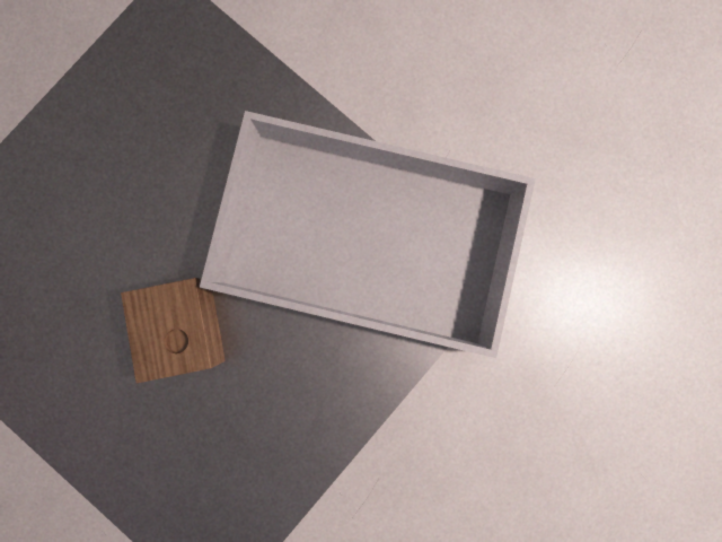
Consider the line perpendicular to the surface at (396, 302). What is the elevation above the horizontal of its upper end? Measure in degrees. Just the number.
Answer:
90
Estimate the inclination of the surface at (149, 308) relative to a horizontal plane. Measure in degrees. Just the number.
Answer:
0
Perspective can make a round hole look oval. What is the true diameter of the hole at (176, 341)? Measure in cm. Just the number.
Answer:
1.7
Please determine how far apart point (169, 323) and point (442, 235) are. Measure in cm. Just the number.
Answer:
20.3
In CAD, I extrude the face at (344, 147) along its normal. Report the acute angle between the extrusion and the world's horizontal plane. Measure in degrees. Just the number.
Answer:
0
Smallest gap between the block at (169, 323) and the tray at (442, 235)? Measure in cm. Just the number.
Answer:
0.4
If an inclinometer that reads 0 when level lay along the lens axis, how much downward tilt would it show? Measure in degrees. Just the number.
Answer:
87
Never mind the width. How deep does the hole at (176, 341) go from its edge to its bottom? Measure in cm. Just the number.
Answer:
0.5
